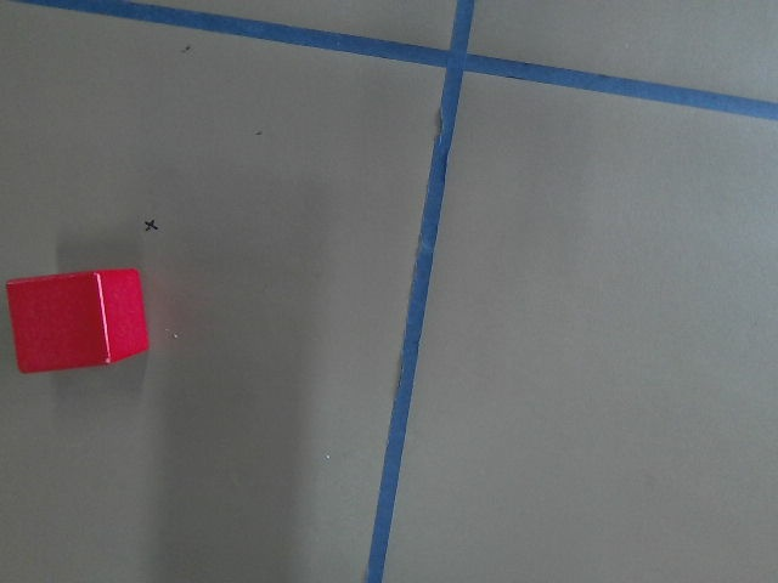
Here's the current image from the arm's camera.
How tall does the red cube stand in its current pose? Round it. 0.05 m.
